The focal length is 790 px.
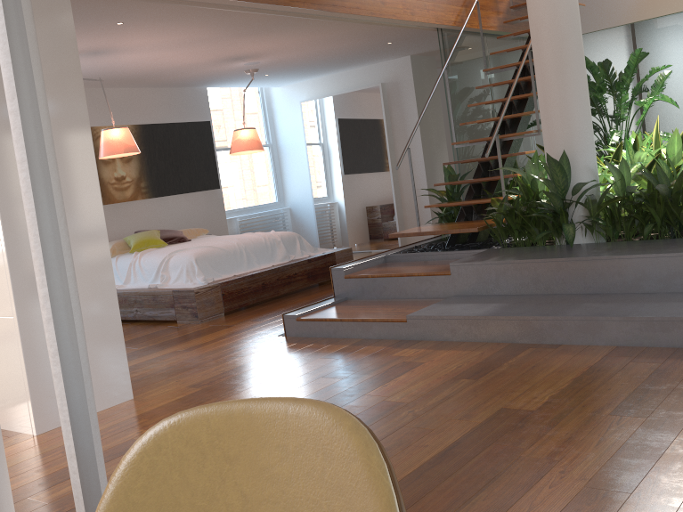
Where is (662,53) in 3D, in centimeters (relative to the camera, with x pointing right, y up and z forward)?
(358, 227, 896)

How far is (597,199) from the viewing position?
5.40 m

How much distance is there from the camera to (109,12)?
17.1ft

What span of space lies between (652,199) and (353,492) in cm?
444

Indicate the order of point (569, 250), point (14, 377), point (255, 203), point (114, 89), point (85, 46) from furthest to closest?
point (255, 203)
point (114, 89)
point (85, 46)
point (569, 250)
point (14, 377)

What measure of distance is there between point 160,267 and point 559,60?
385 centimetres

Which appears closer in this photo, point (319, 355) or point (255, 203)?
point (319, 355)

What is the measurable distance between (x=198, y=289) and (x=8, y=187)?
9.12 feet

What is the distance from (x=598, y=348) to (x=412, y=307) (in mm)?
1378

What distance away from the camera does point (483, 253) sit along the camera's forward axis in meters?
5.55

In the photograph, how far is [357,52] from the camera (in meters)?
8.72

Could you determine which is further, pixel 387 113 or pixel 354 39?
pixel 387 113

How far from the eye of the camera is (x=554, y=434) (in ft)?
9.80

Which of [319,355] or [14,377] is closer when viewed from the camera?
[14,377]

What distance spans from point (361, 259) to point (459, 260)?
104 cm

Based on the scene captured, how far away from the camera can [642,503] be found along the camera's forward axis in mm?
2353

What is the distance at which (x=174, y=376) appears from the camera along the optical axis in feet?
15.4

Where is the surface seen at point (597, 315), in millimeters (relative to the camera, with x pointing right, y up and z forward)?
(1313, -305, 4150)

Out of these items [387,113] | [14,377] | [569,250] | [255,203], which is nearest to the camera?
[14,377]

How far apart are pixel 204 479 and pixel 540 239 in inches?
184

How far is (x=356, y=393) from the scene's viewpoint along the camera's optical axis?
385 cm

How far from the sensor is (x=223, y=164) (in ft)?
33.6

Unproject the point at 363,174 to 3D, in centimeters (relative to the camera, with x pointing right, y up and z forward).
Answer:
(28, 104, 1010)
